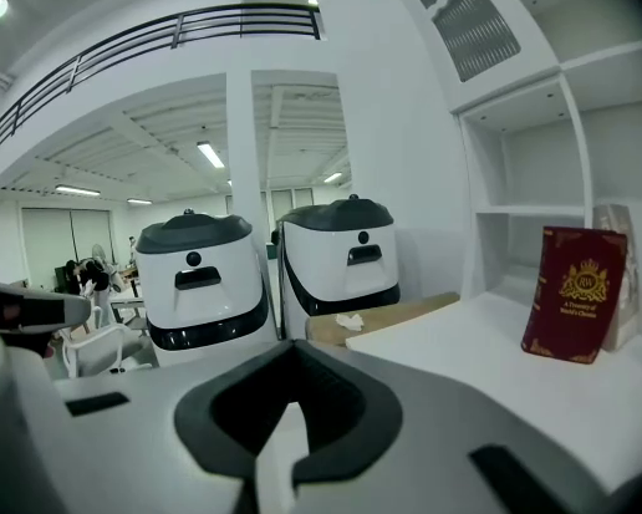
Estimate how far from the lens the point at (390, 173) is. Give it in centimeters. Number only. 107.4
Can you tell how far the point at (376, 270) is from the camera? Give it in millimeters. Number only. 844
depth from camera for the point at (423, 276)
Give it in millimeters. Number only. 953
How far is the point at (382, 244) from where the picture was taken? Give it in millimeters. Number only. 834
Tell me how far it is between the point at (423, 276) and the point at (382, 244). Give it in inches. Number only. 13.2
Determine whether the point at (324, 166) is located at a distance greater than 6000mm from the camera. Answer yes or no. no
